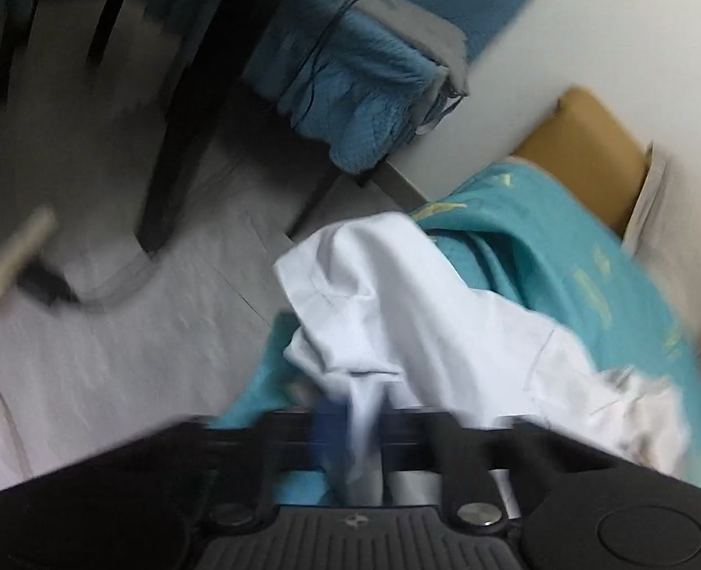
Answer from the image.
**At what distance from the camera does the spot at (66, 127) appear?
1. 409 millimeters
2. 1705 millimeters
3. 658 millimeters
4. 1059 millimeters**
3

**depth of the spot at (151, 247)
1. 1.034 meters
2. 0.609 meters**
2

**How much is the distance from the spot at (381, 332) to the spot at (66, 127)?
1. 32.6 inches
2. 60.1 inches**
1

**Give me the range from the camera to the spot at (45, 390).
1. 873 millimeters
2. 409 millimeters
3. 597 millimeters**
2

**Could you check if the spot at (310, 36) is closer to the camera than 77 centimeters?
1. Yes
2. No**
1

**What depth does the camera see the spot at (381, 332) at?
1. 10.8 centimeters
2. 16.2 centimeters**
2

